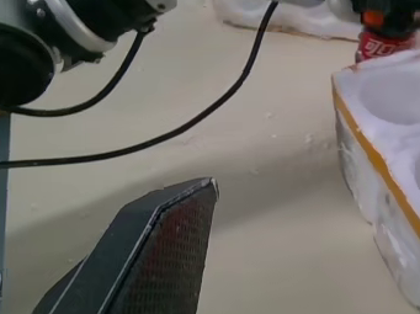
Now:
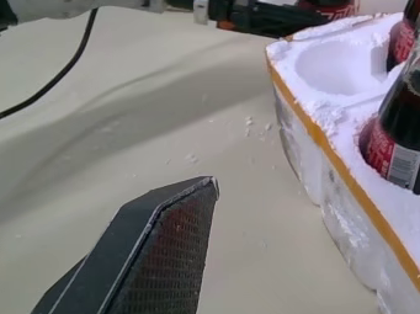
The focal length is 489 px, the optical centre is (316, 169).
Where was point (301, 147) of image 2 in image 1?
[359, 169]
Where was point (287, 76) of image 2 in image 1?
[351, 104]
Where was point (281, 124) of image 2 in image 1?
[340, 146]
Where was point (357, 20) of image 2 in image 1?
[418, 52]
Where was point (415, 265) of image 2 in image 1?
out of view
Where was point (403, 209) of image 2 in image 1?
out of view
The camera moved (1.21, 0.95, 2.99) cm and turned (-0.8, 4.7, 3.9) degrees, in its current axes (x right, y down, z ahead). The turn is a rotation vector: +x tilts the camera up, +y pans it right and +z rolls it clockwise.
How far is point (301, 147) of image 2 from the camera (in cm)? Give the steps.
Same point in image 1: (359, 169)
Lens distortion: small
With the camera's turn undone = (359, 169) rotated by (0.8, -4.7, -3.9) degrees = (318, 161)
Disparity in x = 318 − 301 = 17 px
Pixels from centre = 318 − 316 = 2 px
Depth = (focal length × move right − pixels from centre × move ahead) ÷ disparity = (489 × 1.21 − 2 × 2.99) ÷ 17 = (591.69 − 5.98) ÷ 17 = 585.71 ÷ 17 = 34.5 cm
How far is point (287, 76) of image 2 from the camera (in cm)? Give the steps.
Same point in image 1: (351, 104)
Lens distortion: small
With the camera's turn undone = (351, 104) rotated by (0.8, -4.7, -3.9) degrees = (306, 96)
Disparity in y = 96 − 76 = 20 px
Pixels from centre = 96 − 169 = -73 px
Depth = (focal length × move down − pixels from centre × move ahead) ÷ disparity = (489 × 0.95 − (-73) × 2.99) ÷ 20 = (464.55 − (-218.27)) ÷ 20 = 682.82 ÷ 20 = 34.1 cm
